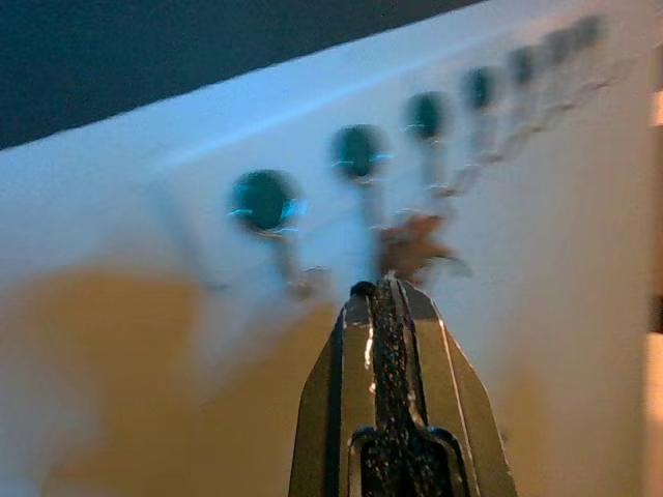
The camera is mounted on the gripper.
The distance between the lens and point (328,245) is 13.4 centimeters.
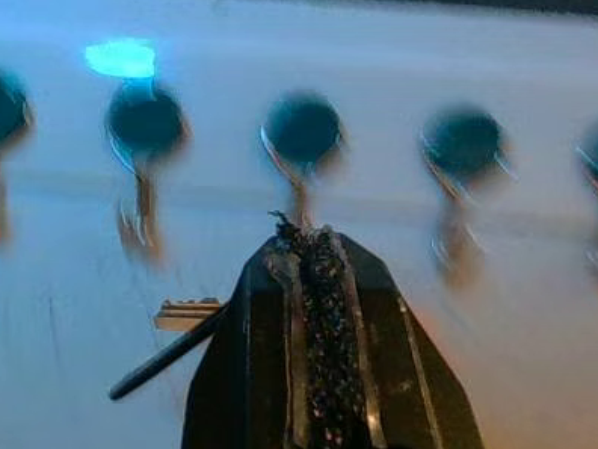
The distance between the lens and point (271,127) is 16.9 centimeters.
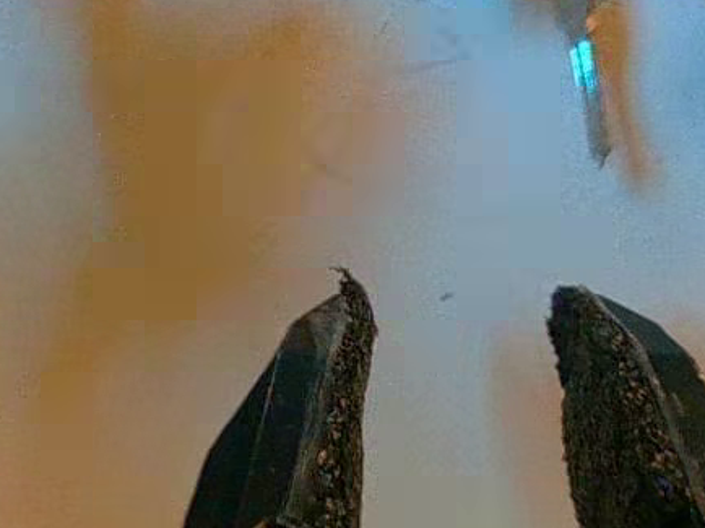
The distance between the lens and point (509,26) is 14.7 centimeters.
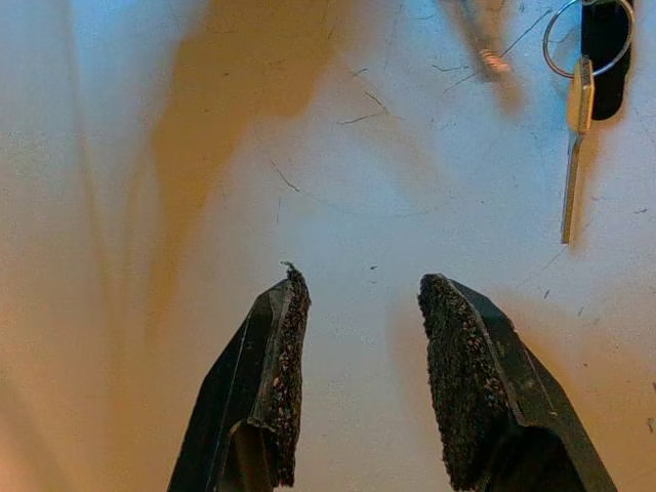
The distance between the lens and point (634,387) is 13.6 centimeters.
